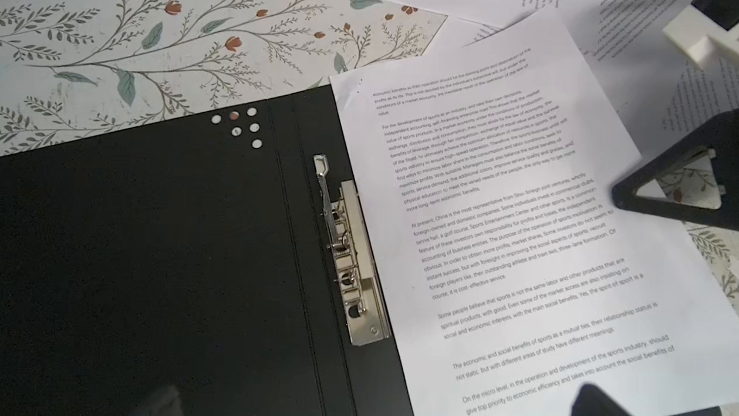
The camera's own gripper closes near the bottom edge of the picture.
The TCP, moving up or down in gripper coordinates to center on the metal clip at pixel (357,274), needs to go 95 mm down.
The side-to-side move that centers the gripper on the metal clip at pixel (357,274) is 10 mm to the left.
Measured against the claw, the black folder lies left.
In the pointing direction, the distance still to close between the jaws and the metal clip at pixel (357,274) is 166 mm.
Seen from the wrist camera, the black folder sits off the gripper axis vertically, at 6 mm up.
